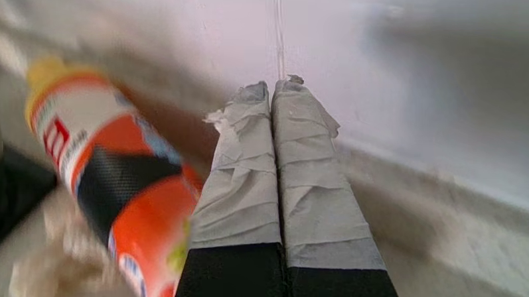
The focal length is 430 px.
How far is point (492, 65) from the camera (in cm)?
13.9
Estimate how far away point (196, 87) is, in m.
0.235
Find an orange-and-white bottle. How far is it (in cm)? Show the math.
Pixel: (109, 174)
Opposite edges: (82, 212), (173, 148)
Size in the image = √((173 - 82)² + (212 - 148)²) = 111 px
Real size ≈ 5.1 cm
Distance from the camera = focal length · real size / size in the image = 430 · 5.1 / 111 = 19.8 cm
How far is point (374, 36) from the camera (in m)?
0.157
